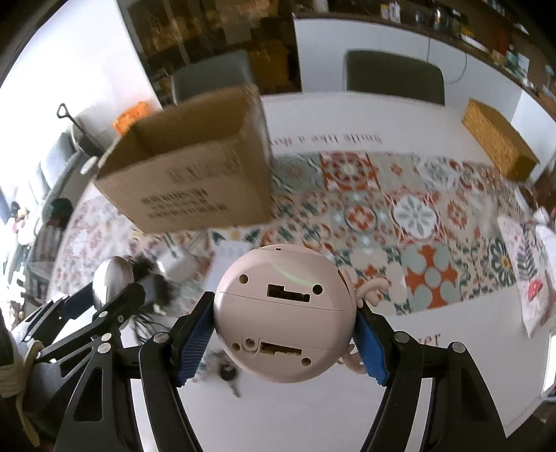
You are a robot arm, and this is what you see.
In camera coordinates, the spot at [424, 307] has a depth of 0.221 meters.
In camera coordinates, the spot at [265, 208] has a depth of 0.275 meters.
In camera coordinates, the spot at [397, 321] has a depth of 0.220 meters.
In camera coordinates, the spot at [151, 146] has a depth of 0.316 meters.
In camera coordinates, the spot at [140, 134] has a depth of 0.289 meters.
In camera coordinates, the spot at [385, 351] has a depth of 0.064 meters.
